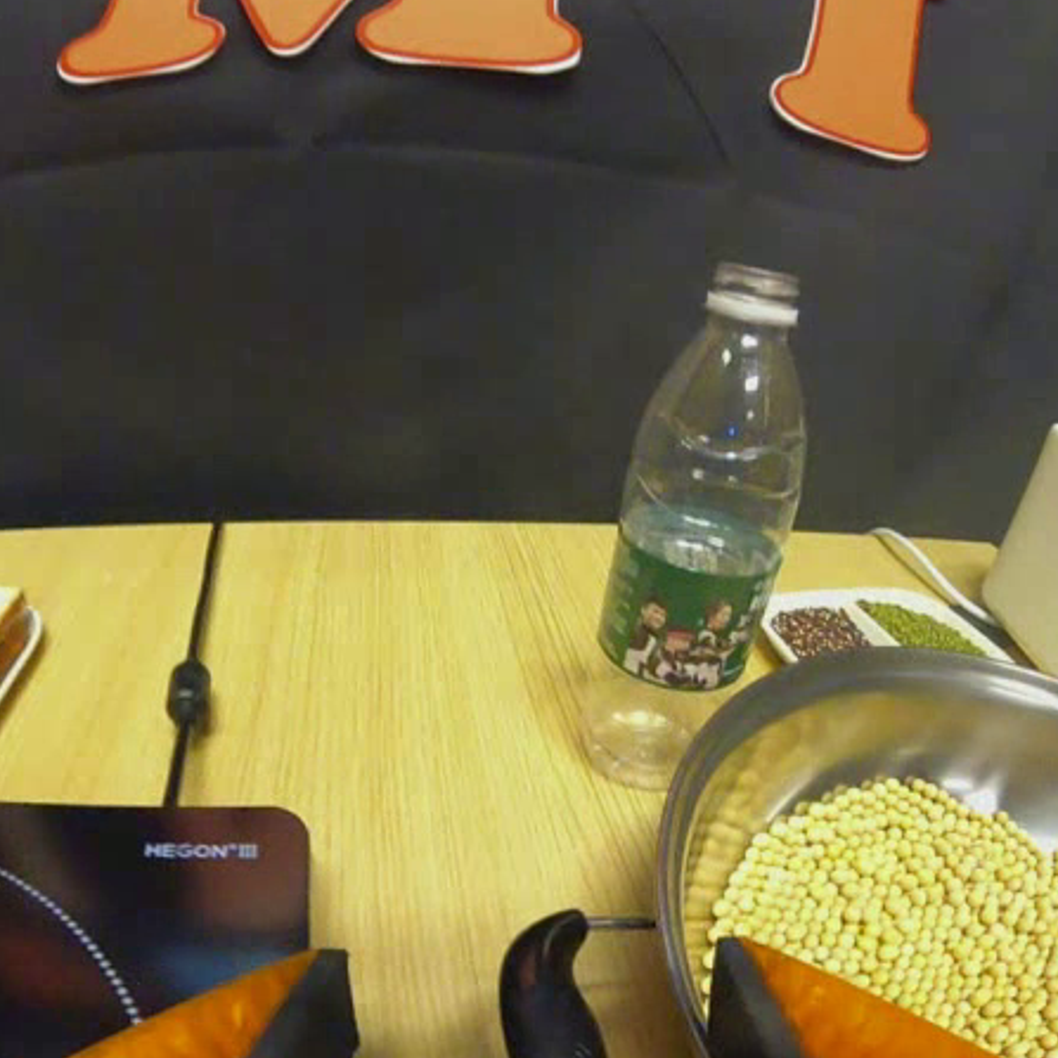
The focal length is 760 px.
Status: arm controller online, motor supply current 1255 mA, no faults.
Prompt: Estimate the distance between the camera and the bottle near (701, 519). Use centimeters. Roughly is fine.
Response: 25cm

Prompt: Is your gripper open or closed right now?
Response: It's open.

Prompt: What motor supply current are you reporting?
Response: My motor supply current is 1255 mA.

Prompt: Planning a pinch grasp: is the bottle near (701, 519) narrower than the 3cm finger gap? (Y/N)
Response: N

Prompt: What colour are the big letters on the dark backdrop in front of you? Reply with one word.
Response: Orange

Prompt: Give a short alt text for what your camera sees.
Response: A clear plastic bottle stands on a wooden table between a black hot plate and a metal pan of pale yellow beans.

